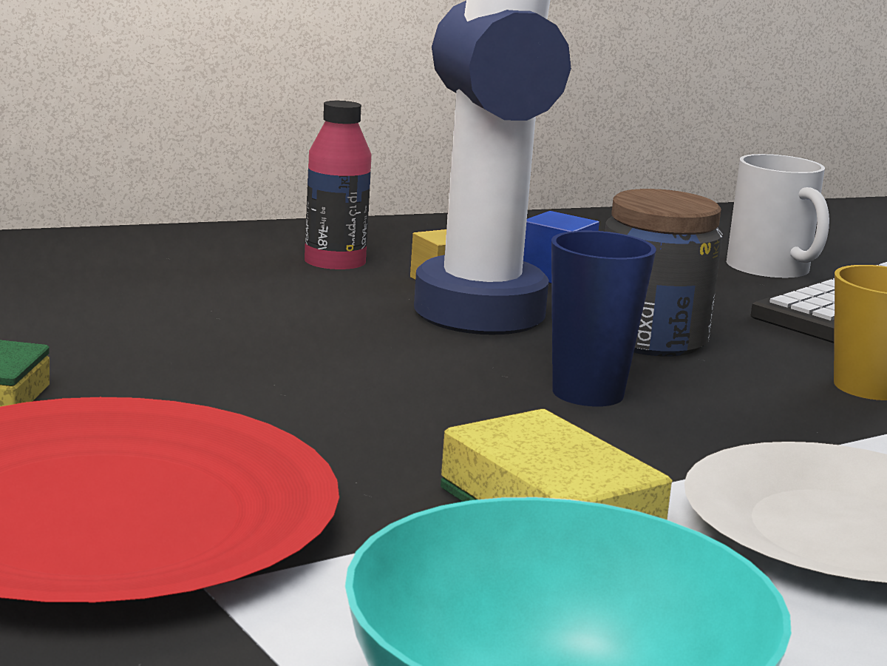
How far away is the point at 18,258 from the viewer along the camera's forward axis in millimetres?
1228

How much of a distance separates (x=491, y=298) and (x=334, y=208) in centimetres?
19.2

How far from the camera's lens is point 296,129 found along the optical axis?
1377 mm

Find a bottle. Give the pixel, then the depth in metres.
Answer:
[338,190], 1.240 metres

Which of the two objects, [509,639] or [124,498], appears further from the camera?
[124,498]

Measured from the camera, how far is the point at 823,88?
158.5 centimetres

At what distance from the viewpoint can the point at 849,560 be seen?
31.73 inches

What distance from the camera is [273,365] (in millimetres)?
1037

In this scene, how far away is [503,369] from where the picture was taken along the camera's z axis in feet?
3.480

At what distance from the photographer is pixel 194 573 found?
72.4cm

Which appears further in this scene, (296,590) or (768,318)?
(768,318)

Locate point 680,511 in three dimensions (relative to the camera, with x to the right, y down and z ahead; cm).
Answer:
(13.1, 9.9, 85.9)

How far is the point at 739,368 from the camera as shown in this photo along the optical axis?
1.096 meters

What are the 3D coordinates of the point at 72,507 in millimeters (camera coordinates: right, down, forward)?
(-191, 90, 803)

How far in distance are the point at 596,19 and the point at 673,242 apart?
0.446m

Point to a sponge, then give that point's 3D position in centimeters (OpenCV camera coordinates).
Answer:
(547,465), at (5.5, 6.9, 81.7)

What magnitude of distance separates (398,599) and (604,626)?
96 mm

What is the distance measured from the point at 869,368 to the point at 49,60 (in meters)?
0.697

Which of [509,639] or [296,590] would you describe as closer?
[509,639]
